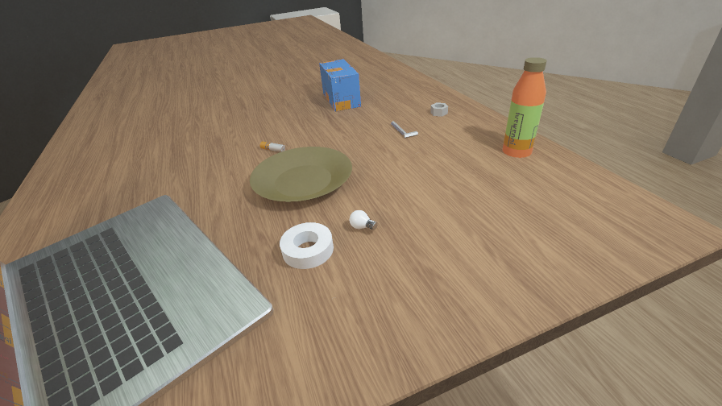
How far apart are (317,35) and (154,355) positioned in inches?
54.47

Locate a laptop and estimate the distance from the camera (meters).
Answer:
(120,311), 0.402 meters

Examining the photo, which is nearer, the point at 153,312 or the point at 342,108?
the point at 153,312

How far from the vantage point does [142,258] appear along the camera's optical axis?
0.468 metres

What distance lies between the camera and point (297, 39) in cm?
144.8

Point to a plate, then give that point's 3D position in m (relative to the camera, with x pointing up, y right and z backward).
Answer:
(300, 174), at (0.049, -0.102, -0.621)

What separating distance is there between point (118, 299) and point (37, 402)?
0.114 metres

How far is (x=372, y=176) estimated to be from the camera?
0.608 m

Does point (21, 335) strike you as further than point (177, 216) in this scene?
No

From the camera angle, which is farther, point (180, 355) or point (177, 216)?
point (177, 216)

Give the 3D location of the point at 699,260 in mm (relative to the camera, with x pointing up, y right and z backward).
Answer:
(-67, 392, -423)

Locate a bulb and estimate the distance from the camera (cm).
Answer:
[362, 221], 48.6 cm

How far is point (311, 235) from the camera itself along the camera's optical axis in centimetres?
48.2

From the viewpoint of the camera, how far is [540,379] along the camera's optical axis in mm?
1105

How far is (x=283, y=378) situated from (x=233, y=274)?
5.76 inches

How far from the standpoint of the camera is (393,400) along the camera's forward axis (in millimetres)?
318

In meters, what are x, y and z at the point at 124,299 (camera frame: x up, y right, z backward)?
(-0.109, -0.269, -0.415)

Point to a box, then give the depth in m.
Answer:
(340, 84), 0.805 m

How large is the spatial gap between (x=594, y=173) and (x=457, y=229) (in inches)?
10.29

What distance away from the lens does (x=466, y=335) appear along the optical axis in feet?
1.190

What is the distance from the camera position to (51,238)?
0.536 meters
